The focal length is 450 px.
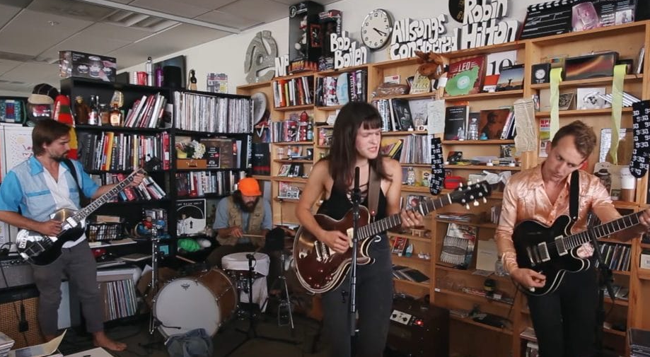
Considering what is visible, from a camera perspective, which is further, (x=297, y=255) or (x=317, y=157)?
(x=317, y=157)

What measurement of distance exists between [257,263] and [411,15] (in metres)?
2.41

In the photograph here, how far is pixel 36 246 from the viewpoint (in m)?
3.00

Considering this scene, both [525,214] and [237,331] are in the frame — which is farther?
[237,331]

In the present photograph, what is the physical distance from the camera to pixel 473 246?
10.9 feet

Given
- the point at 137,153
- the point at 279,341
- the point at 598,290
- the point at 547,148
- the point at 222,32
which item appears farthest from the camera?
the point at 222,32

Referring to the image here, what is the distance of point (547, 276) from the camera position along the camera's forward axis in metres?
2.09

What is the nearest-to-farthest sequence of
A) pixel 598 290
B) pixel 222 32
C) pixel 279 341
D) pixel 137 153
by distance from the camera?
pixel 598 290 < pixel 279 341 < pixel 137 153 < pixel 222 32

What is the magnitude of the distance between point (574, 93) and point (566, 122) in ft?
0.65

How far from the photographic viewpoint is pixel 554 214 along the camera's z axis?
2.17 metres

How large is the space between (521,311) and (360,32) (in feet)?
8.82

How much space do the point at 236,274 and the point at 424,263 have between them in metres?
1.54

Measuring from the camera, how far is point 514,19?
10.4ft

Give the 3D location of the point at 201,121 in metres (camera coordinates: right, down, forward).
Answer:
(-1.27, -0.58, 4.68)

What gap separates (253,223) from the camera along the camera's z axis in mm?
4349

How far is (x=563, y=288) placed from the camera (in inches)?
82.7

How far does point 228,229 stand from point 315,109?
4.55 ft

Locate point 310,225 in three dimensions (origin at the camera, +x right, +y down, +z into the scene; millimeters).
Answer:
(-67, 224, 2145)

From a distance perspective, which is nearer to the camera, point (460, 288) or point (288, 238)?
point (460, 288)

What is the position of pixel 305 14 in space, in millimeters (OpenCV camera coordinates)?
(-190, -1572, 4355)

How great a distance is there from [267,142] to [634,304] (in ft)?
11.5

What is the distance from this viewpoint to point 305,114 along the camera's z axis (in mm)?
4524

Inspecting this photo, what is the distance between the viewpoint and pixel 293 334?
3.79 metres
